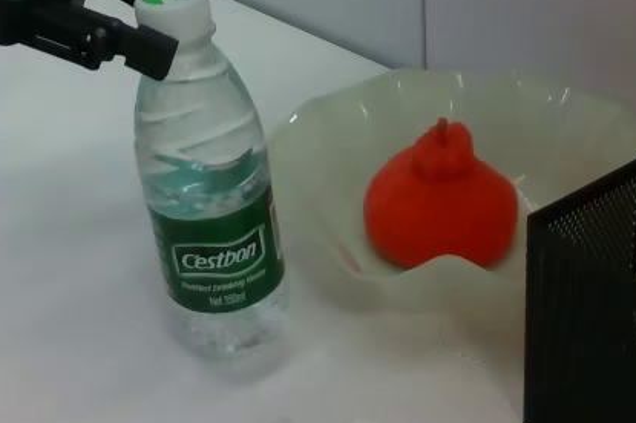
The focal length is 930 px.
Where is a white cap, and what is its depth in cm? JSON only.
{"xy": [172, 9], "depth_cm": 39.7}
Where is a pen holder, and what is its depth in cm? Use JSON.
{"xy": [615, 341], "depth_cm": 34.2}
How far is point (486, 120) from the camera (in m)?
0.58
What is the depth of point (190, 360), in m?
0.47
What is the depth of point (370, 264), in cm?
51.6
